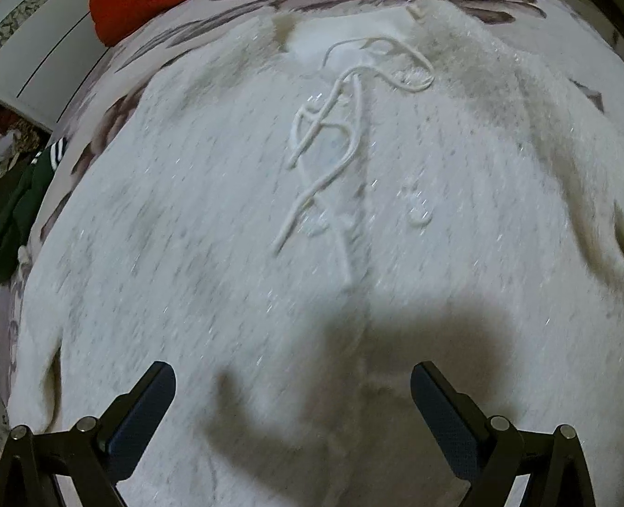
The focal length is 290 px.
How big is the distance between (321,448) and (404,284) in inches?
3.67

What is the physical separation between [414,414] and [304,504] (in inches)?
3.06

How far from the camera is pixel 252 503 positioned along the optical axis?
11.4cm

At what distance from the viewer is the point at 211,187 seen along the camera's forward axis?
18.7 centimetres

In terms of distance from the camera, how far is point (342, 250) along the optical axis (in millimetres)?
152

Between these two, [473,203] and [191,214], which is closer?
[473,203]

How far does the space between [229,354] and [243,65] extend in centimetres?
23.4

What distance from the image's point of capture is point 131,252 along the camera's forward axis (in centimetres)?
18.5

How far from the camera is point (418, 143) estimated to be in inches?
6.24

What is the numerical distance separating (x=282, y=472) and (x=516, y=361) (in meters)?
0.135

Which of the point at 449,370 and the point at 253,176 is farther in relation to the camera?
the point at 253,176

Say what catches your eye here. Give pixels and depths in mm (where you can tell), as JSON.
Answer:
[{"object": "white drawstring", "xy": [327, 150], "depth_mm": 172}, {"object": "large sweater", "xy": [243, 253], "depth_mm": 165}, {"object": "dark green garment", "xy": [8, 215]}]

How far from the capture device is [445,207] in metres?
0.144

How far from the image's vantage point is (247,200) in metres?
0.176

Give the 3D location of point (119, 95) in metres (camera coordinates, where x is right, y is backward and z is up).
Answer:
(-0.317, -0.343, 0.283)

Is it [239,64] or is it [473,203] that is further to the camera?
[239,64]

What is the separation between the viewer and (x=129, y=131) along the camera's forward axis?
22.9 cm

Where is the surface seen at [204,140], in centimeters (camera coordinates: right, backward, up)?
(-8.5, -20.4, 9.3)
